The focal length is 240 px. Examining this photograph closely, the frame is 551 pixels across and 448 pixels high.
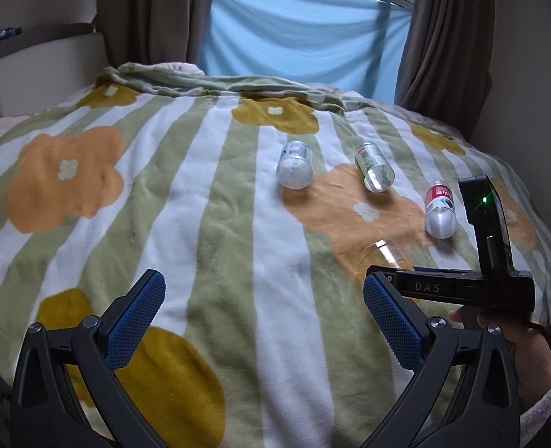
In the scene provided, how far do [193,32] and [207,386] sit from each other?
1187 mm

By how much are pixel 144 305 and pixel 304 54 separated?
127.2cm

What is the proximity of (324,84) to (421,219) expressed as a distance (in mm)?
789

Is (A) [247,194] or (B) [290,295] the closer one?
(B) [290,295]

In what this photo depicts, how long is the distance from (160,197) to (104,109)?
1.279ft

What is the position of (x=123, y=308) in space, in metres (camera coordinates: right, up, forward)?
(-0.058, -0.034, 0.074)

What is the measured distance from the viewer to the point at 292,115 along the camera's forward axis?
60.5 cm

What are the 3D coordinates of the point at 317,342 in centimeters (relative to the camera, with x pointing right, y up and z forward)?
(4.2, -11.6, 20.7)

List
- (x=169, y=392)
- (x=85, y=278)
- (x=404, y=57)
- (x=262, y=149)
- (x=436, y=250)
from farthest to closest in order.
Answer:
(x=404, y=57) → (x=262, y=149) → (x=436, y=250) → (x=85, y=278) → (x=169, y=392)

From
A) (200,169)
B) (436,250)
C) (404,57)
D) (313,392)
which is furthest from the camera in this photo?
(404,57)

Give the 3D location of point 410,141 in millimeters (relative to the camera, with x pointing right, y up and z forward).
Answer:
(400, 233, 579)

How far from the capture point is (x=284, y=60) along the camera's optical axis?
987mm

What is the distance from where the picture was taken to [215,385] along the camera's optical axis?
0.543ft

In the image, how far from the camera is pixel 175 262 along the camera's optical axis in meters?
0.257

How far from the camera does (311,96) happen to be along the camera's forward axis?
0.658 meters

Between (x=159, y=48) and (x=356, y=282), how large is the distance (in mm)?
1096

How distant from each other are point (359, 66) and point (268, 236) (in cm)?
121.2

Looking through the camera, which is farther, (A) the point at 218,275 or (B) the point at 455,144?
(B) the point at 455,144

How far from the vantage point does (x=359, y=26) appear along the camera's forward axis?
843mm

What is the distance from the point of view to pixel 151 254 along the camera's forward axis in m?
0.254

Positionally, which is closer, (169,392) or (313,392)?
(169,392)

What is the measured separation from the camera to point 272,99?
658 mm

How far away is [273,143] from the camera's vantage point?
493 millimetres
